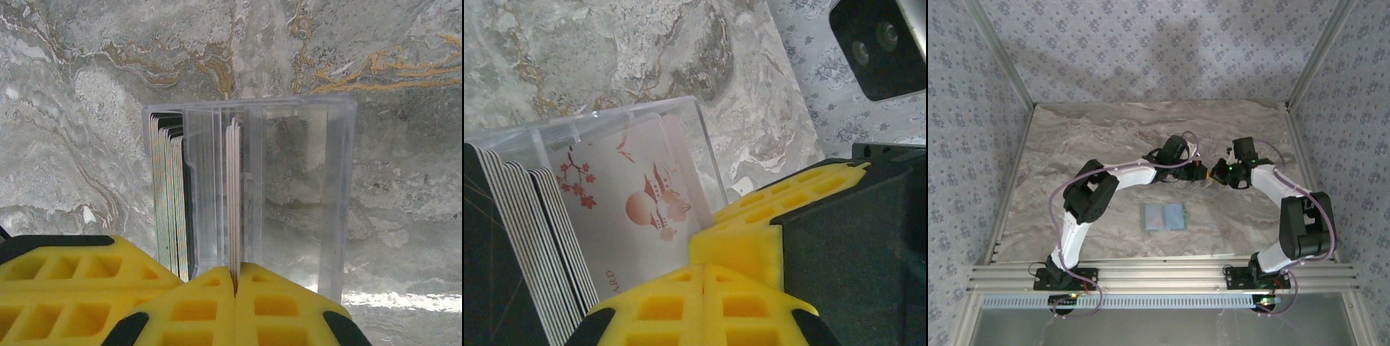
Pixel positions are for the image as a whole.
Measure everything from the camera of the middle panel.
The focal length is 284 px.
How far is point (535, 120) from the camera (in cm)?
13.5
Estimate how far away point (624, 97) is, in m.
0.176
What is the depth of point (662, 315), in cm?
7.1
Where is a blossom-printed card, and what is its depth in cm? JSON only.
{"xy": [637, 195], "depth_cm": 10.2}
